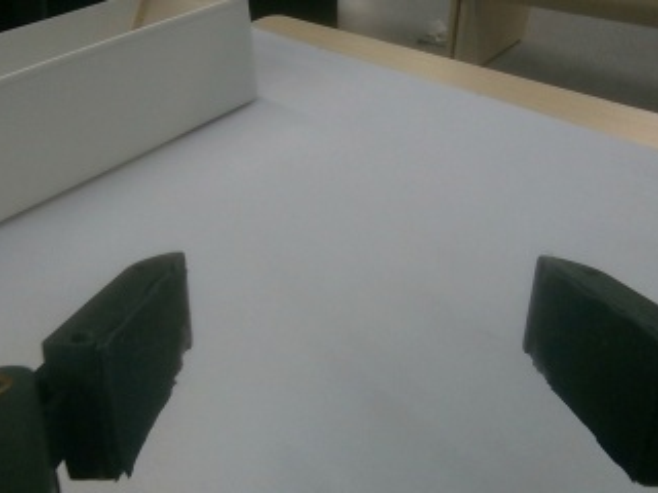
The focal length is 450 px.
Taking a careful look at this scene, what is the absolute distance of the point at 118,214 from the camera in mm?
315

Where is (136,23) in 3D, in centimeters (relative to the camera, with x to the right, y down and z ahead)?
(-18.8, -21.8, 42.7)

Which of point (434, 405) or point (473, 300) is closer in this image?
point (434, 405)

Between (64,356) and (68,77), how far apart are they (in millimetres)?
301

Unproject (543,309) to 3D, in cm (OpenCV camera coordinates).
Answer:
(4.4, 1.3, 9.3)

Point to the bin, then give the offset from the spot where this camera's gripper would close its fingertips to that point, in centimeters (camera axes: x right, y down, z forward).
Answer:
(85, 101), offset (-17.9, -11.2, 19.8)

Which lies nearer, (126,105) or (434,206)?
(434,206)

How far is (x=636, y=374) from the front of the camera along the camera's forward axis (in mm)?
70

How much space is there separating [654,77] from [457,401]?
80.86 inches

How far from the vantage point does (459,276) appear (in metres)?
0.257

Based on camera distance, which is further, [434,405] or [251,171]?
[251,171]

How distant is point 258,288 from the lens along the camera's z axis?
26.0 centimetres

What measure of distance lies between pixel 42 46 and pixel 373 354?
40.5 cm

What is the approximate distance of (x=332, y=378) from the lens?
8.57 inches

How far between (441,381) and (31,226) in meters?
0.294

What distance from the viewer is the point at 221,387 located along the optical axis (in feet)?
0.714

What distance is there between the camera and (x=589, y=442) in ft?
0.621

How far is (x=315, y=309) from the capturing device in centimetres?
24.7
